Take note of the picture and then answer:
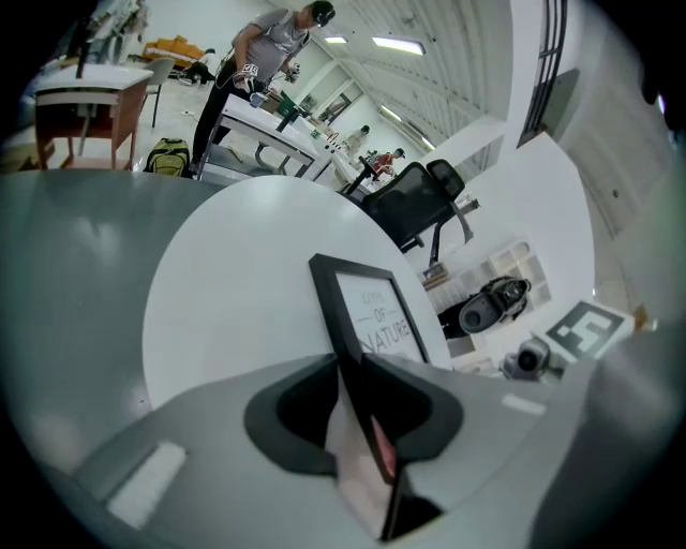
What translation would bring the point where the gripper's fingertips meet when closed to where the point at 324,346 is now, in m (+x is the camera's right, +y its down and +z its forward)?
(-0.025, 0.003, 0.006)

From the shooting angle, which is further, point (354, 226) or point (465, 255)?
point (465, 255)

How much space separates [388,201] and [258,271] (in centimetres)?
130.5

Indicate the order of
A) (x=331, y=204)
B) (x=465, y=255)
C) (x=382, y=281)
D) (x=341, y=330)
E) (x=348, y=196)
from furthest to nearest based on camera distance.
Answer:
(x=465, y=255), (x=348, y=196), (x=331, y=204), (x=382, y=281), (x=341, y=330)

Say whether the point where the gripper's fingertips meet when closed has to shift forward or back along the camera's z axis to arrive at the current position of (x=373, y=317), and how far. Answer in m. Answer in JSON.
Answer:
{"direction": "forward", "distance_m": 0.053}

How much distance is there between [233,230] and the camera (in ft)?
0.346

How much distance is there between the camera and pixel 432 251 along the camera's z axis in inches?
51.04

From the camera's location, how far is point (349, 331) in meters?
0.121

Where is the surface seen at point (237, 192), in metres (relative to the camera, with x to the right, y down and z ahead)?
(-0.100, -0.074, 0.123)

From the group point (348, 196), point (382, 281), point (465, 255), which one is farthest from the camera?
point (465, 255)

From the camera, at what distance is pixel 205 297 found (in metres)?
0.073

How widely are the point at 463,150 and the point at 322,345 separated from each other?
8.034ft

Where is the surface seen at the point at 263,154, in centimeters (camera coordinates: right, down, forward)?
(-120.9, -172.0, 188.2)

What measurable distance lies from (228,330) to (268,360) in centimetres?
2.9

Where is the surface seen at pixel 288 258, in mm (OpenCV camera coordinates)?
(-50, -12, 134)

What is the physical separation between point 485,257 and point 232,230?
8.828 ft

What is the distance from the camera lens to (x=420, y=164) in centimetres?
109.4

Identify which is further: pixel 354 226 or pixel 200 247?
pixel 354 226

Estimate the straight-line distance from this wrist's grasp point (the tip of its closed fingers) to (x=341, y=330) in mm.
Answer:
17

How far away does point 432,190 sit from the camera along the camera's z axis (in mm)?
1120

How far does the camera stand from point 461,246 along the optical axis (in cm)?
124.2

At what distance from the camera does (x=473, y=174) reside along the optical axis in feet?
10.178

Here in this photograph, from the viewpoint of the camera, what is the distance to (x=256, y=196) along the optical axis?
0.139 meters

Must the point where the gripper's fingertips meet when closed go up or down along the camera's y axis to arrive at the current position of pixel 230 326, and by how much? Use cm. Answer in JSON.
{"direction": "up", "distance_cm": 2.3}

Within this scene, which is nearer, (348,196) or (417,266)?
(348,196)

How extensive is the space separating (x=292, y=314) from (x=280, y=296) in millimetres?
16

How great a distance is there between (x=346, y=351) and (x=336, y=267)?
75 millimetres
